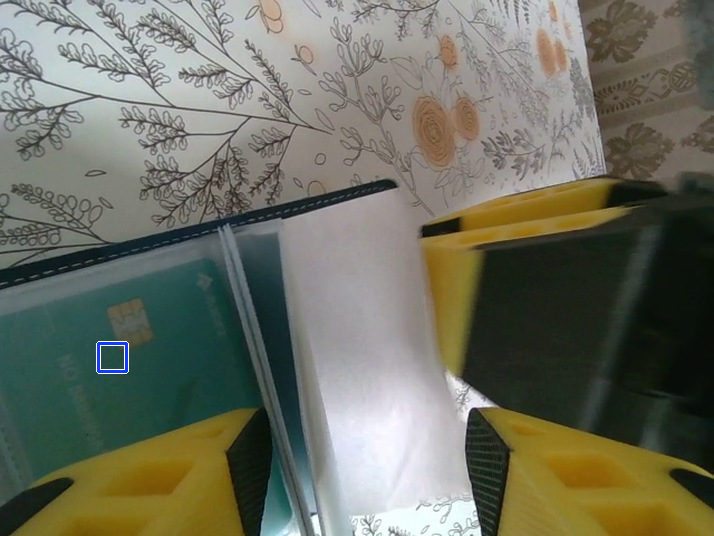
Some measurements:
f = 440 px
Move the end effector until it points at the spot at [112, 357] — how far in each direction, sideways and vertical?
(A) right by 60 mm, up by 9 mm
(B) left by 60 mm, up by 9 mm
(B) left by 60 mm, up by 9 mm
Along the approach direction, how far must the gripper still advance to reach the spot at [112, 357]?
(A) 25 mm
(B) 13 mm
(B) 13 mm
